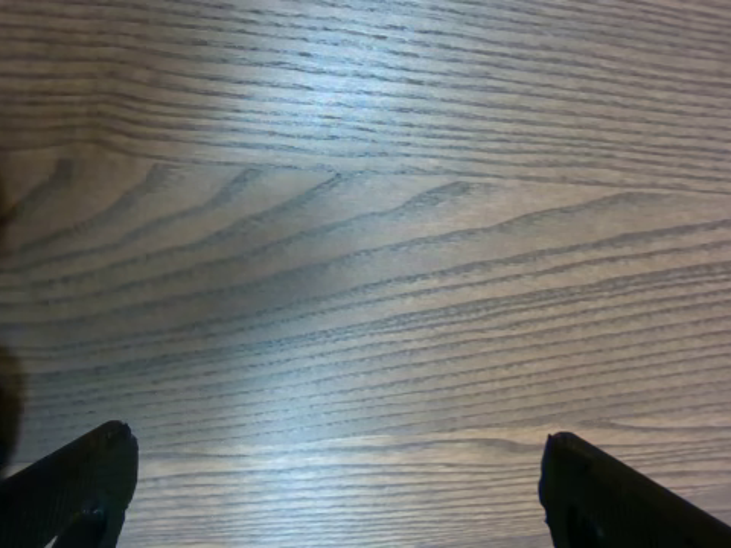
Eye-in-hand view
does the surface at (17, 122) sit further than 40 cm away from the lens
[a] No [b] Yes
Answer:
[a] No
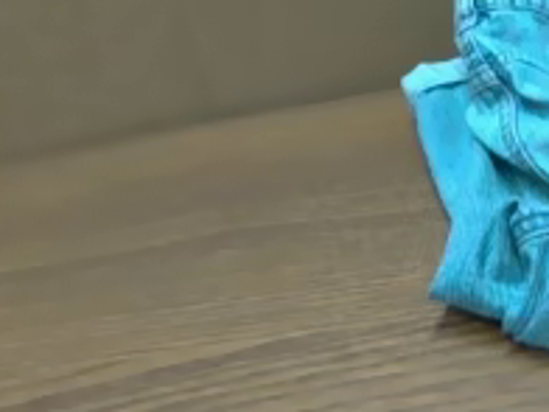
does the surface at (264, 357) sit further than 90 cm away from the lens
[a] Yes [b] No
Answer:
[b] No
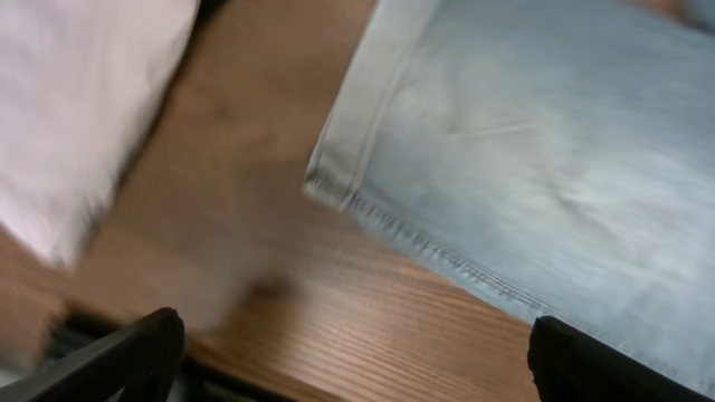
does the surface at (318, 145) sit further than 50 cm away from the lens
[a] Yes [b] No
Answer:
[b] No
